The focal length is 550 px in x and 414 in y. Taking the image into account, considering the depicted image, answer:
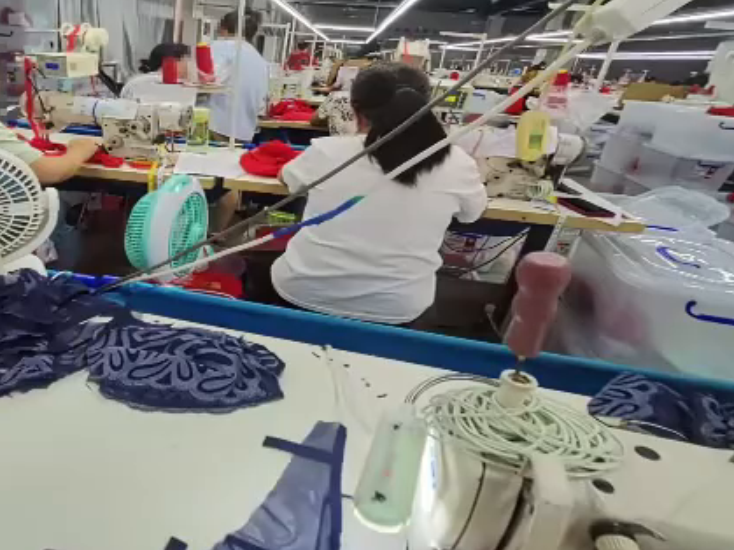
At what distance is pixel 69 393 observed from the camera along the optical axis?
0.539 m

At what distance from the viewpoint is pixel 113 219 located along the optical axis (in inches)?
87.03

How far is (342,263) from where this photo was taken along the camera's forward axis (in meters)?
1.232

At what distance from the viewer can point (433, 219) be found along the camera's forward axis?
1.231 m

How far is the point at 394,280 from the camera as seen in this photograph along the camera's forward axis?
125.0 centimetres

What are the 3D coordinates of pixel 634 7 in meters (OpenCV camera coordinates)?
(0.197, -0.271, 0.452)

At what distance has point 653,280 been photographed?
1.659 m

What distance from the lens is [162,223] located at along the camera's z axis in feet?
3.688

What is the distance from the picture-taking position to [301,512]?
48.4cm

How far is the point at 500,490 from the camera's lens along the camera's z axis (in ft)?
1.001
